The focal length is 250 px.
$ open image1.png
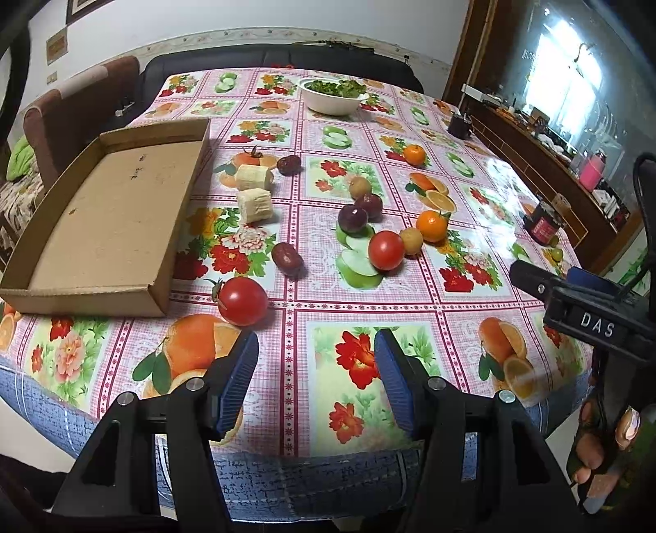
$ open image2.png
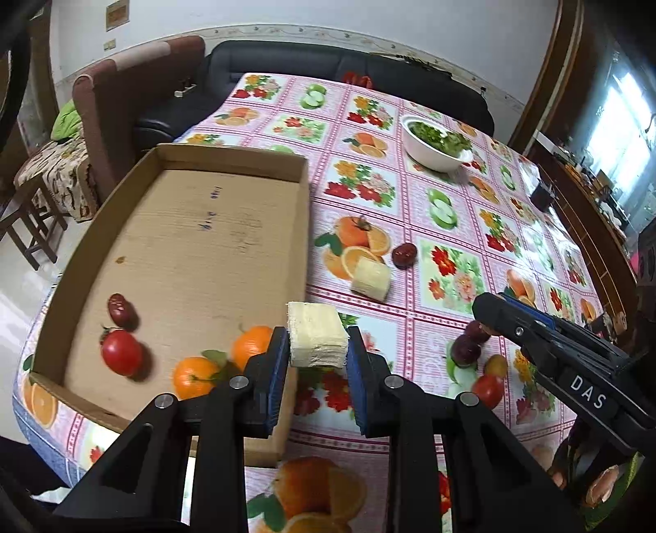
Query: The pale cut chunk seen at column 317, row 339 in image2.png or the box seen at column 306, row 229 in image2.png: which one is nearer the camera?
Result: In the comparison between the pale cut chunk seen at column 317, row 339 in image2.png and the box seen at column 306, row 229 in image2.png, the closer to the camera is the pale cut chunk.
